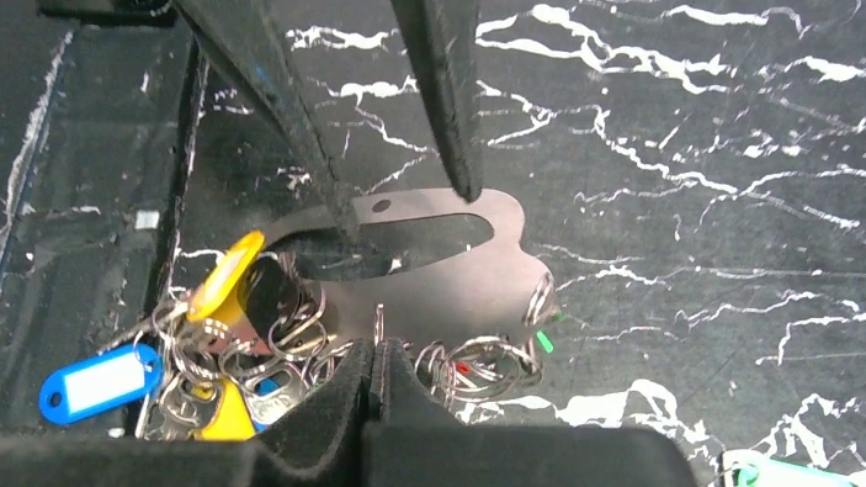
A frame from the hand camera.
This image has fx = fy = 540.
The length of the blue-tagged key at <107, 380> is about 4.8 cm.
The width of the blue-tagged key at <107, 380> is 2.2 cm.
